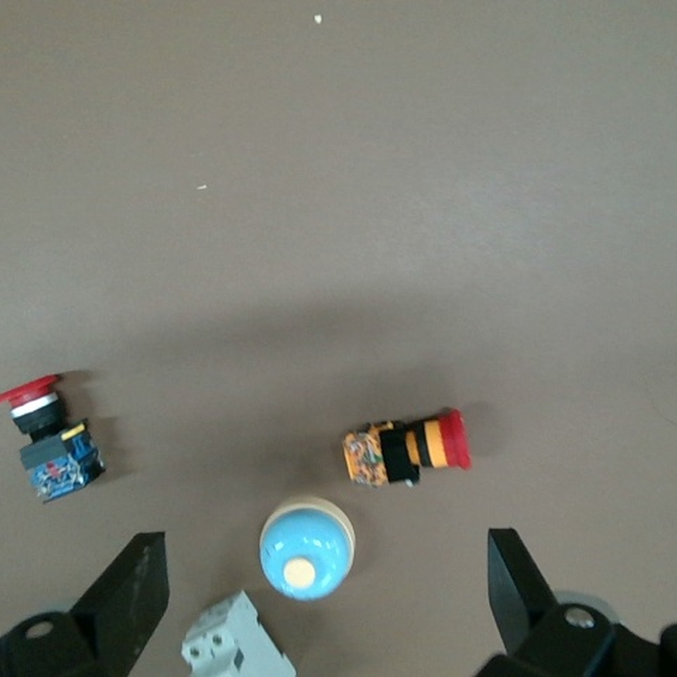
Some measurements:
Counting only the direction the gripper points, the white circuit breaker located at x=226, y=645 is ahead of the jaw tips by 16.7 cm.
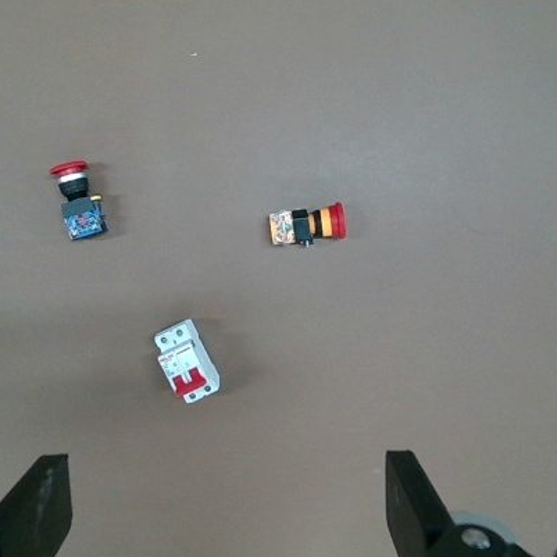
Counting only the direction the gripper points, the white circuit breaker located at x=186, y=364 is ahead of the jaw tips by 35.3 cm.
